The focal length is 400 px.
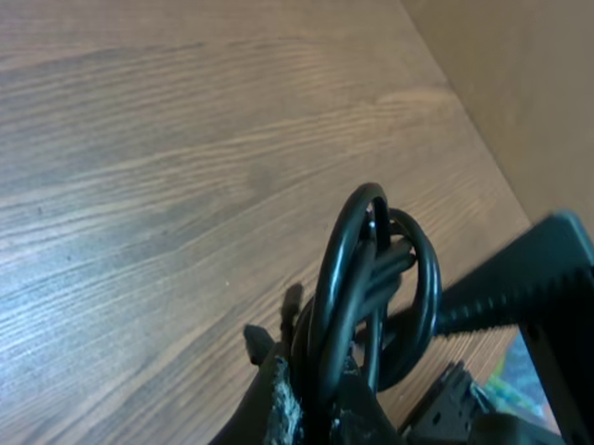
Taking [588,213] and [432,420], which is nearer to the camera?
[432,420]

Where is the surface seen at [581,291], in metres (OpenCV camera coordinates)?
(0.095, 0.023, 0.128)

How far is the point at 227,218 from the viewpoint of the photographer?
1.346 ft

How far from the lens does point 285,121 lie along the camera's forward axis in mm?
502

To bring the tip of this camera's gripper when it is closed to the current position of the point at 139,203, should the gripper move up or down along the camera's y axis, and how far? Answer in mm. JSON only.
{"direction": "up", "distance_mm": 51}

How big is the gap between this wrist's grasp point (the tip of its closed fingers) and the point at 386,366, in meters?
0.039

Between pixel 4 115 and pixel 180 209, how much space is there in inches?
6.11

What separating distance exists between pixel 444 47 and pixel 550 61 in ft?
0.633

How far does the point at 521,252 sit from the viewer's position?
0.122 meters

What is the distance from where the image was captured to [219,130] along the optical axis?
444 mm

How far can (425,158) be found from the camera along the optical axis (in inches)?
25.11

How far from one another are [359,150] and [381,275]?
46.8 cm

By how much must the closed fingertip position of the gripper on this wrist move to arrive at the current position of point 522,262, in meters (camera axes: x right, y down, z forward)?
(0.066, -0.021, 0.026)

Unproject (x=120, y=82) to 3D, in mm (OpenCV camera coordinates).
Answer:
(-171, -137, 401)

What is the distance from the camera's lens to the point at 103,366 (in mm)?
310

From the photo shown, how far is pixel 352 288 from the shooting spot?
0.091m

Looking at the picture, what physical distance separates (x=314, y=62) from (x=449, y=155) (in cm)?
28.5

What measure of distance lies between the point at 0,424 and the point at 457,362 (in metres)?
0.472

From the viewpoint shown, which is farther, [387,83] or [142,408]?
[387,83]

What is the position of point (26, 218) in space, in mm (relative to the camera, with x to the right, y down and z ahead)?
(-207, -3, 318)

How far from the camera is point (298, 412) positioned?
78 millimetres

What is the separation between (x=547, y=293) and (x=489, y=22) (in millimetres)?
728

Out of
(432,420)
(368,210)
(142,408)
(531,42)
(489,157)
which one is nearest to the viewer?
(368,210)

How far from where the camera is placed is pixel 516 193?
2.485 ft

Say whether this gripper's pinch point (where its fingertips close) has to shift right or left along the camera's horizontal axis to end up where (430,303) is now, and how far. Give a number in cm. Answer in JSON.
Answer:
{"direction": "right", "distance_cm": 3.6}

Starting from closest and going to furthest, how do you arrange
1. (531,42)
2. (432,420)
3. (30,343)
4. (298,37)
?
(30,343) → (432,420) → (298,37) → (531,42)

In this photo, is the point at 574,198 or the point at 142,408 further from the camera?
the point at 574,198
